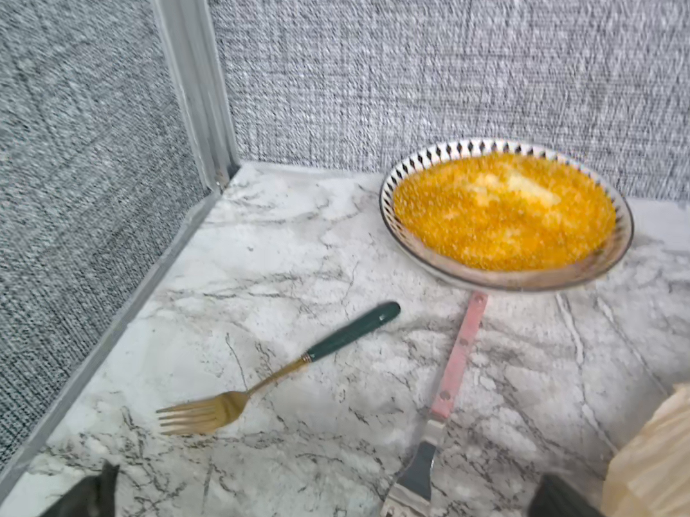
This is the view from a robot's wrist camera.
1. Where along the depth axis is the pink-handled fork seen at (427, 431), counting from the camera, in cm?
27.6 centimeters
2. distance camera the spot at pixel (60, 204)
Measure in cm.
34.2 centimeters
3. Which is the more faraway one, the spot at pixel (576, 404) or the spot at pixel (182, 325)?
the spot at pixel (182, 325)
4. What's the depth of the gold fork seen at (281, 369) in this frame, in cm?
30.6 centimeters
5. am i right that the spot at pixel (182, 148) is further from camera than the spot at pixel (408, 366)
yes
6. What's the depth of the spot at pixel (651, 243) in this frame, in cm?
40.2 centimeters
